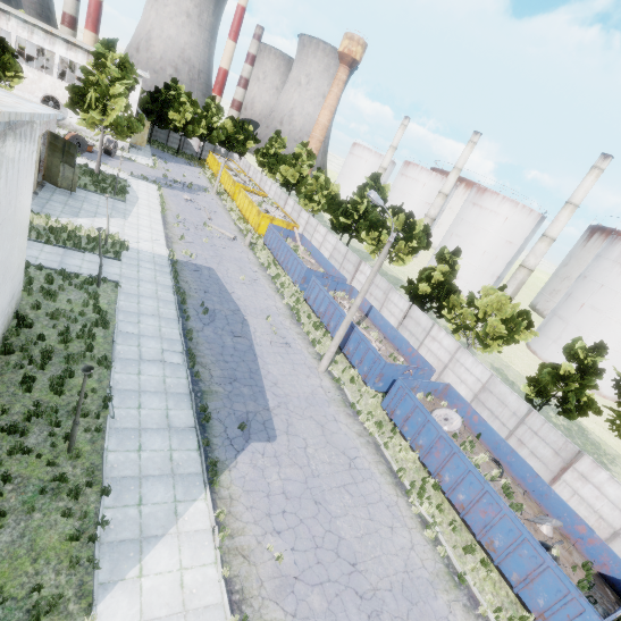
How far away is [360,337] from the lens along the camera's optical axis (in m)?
23.5

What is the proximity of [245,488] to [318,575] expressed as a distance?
355 centimetres

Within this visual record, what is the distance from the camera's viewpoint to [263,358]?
20.4 metres

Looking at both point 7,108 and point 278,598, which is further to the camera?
point 278,598

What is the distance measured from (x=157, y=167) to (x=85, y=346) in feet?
145

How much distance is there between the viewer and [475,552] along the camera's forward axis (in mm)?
14313

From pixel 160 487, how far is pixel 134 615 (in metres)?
3.46

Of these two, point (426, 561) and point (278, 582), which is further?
point (426, 561)

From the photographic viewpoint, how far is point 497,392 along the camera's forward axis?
22191mm

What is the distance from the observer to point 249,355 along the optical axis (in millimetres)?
19950

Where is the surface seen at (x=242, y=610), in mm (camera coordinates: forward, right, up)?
(9270, -1800, -7907)

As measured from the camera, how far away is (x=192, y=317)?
21.0 m

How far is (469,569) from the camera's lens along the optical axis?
13.5 meters

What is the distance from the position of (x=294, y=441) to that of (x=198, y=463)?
4.44 m

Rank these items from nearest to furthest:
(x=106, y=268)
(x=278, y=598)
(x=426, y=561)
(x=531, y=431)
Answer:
(x=278, y=598) → (x=426, y=561) → (x=531, y=431) → (x=106, y=268)

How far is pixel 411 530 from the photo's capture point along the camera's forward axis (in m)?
13.9

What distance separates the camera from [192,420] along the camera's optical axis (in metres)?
14.1

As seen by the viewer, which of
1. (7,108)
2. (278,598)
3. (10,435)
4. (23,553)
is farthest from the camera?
(10,435)

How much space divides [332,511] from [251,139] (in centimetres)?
7958

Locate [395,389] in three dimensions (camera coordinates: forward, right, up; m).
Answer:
(20.05, 4.73, -4.44)

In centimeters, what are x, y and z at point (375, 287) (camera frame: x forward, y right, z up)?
(3404, 603, 208)

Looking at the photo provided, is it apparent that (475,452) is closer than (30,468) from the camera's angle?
No

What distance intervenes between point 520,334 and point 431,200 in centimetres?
5697
